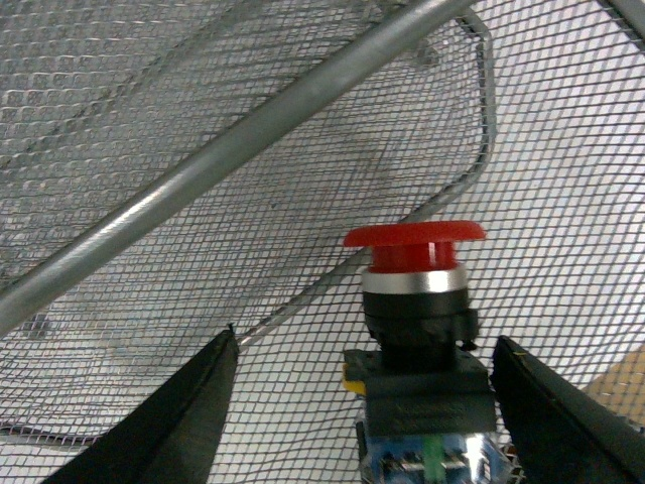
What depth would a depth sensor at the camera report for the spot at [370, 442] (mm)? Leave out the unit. 90
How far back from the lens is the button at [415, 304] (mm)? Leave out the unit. 91
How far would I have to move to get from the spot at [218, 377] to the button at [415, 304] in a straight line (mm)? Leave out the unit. 47
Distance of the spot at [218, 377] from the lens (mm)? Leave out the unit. 87
